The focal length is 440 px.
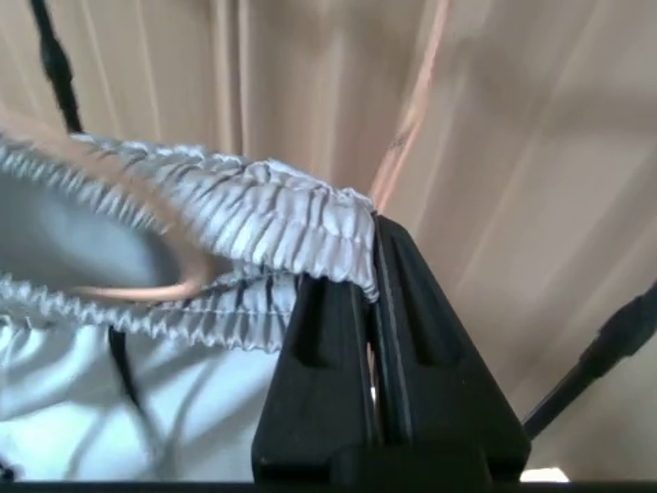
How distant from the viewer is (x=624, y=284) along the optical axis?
0.618 meters

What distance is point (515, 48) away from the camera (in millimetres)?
477

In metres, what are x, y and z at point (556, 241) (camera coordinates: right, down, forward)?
(0.324, -0.007, 0.623)

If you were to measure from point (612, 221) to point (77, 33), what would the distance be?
85.5cm

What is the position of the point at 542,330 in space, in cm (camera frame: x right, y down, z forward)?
(36.9, 14.5, 75.6)

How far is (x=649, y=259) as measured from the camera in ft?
1.893

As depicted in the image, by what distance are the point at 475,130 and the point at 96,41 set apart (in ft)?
2.024

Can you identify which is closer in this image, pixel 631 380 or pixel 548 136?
pixel 548 136

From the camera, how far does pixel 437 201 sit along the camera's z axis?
2.175 ft

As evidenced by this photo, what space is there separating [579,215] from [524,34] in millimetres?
251

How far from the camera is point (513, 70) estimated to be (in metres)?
0.493

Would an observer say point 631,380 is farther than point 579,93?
Yes

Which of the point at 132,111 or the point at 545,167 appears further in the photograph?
the point at 132,111

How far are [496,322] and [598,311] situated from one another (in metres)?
0.168

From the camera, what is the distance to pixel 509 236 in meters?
0.651

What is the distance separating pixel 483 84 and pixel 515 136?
7.8 cm

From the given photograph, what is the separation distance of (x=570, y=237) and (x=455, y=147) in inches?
8.13

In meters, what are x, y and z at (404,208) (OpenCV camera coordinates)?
(0.121, -0.059, 0.701)

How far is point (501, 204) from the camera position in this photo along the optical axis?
620 millimetres

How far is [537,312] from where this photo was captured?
73.1 cm

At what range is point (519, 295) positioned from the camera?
2.368 ft
